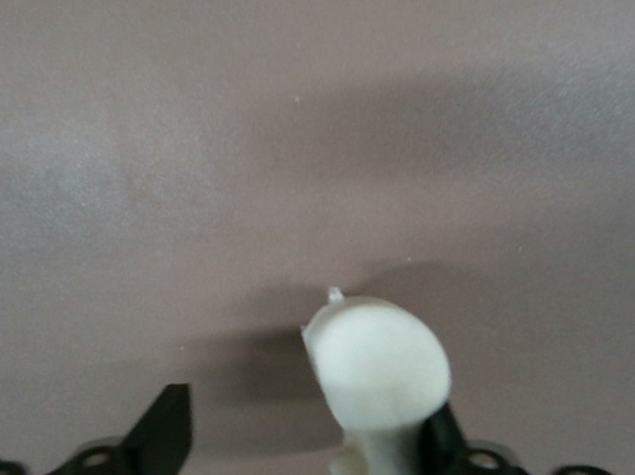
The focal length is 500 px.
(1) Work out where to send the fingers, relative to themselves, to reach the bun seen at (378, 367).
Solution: Shift 0.022 m right, 0.030 m up and 0.030 m back.
